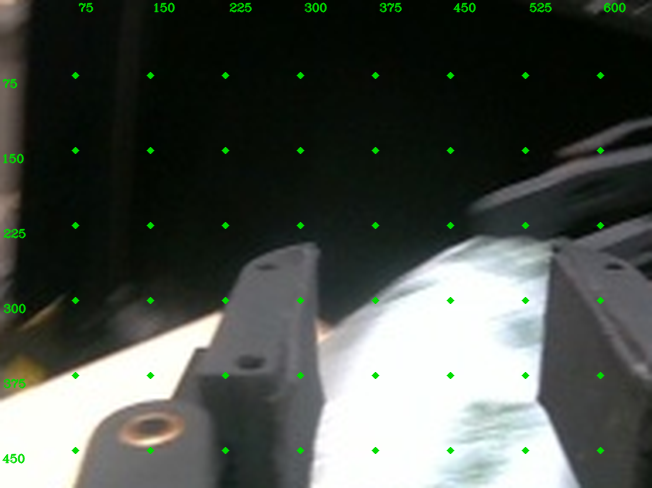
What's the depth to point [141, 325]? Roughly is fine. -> I'd say 1.7 m.
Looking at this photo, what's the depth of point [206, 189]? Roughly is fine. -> Approximately 1.6 m.
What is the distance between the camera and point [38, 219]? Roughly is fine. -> Close to 1.5 m.
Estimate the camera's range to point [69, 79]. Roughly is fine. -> 1.4 m, roughly.
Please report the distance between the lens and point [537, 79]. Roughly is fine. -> The camera is 1.2 m from point [537, 79].
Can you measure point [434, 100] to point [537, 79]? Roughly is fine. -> Approximately 0.2 m.
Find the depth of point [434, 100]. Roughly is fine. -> Point [434, 100] sits about 1.3 m away.
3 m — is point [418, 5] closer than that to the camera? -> Yes
